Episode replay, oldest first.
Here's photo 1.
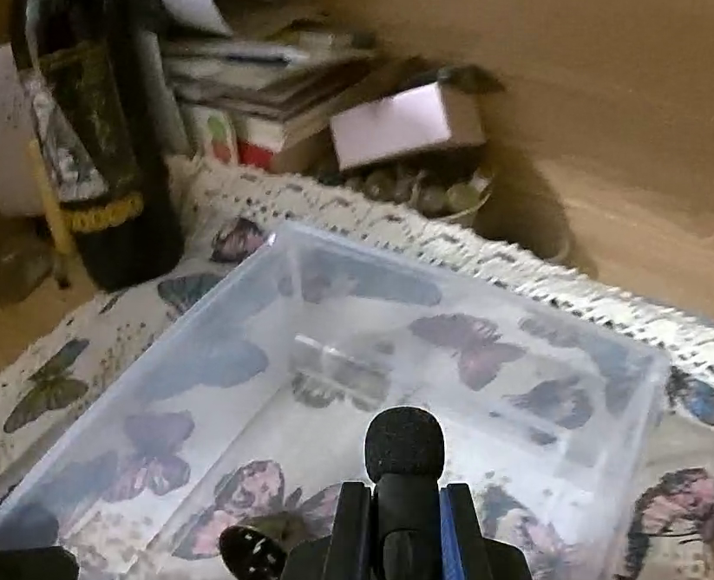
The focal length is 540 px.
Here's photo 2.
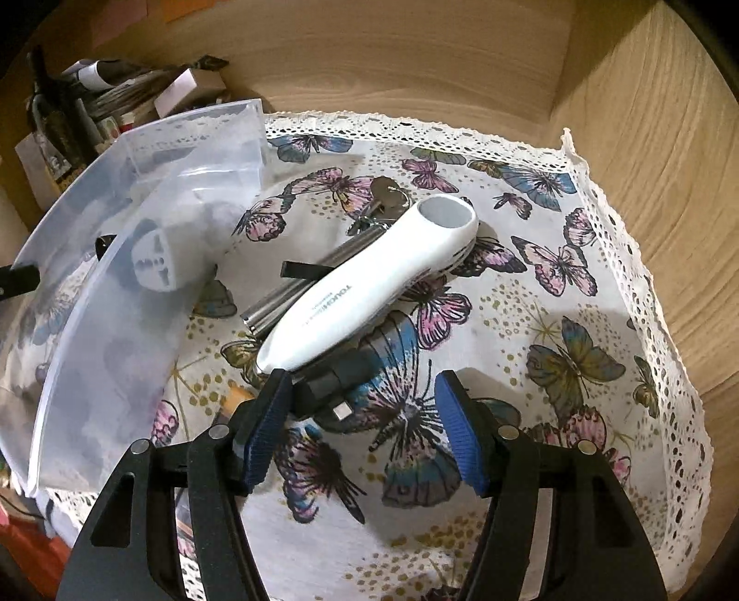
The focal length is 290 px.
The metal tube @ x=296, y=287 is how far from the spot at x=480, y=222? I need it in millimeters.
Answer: 140
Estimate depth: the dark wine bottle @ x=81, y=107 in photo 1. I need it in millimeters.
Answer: 254
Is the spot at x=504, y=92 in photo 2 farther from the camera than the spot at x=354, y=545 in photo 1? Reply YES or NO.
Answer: YES
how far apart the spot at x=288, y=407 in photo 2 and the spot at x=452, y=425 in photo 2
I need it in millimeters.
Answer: 63
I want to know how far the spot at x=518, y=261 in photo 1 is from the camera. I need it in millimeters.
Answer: 269
